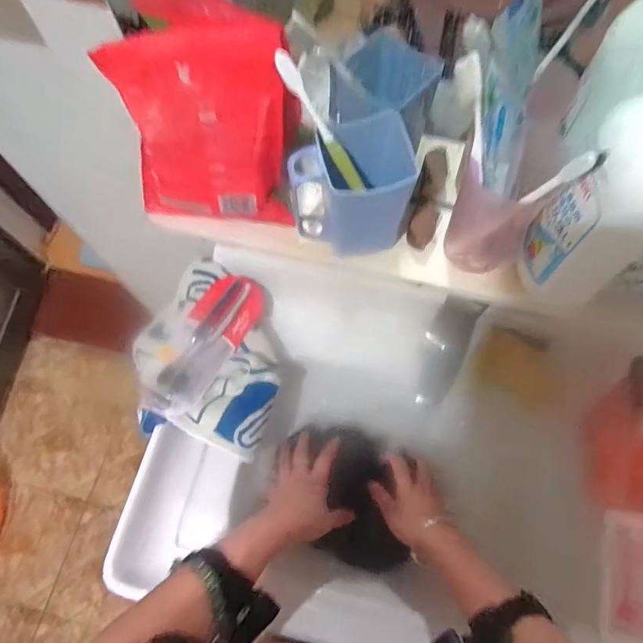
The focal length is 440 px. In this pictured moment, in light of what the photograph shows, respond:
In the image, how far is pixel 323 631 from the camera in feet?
1.597

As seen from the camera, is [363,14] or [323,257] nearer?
[323,257]

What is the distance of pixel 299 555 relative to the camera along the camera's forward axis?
1.923 feet

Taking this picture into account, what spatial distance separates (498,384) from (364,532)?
0.302 m

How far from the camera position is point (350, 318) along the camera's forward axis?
713 millimetres

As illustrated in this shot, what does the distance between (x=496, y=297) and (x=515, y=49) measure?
20.6 centimetres

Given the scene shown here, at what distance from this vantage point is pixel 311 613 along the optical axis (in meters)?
0.499

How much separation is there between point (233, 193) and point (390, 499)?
1.314 ft

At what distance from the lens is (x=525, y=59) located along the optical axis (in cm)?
35.2

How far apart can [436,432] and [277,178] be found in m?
0.480

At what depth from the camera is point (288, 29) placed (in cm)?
36.5

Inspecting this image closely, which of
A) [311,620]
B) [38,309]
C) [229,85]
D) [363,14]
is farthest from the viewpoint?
[38,309]

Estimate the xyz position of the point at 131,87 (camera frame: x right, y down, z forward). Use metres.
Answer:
(-0.153, -0.187, 0.376)

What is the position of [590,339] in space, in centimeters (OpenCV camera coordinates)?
(36.4, 2.6, 57.9)

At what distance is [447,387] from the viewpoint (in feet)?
2.299

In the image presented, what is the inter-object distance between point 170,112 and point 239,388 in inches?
13.10

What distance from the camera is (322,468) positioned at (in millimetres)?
557

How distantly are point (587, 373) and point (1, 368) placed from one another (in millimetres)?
1634

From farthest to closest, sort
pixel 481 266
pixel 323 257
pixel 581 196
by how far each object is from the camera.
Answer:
1. pixel 323 257
2. pixel 481 266
3. pixel 581 196

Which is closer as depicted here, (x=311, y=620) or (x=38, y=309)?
(x=311, y=620)

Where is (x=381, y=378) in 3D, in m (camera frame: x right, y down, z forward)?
(0.102, 0.098, 0.725)

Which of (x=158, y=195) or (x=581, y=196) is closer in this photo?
(x=581, y=196)

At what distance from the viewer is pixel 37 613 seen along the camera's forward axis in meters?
1.214
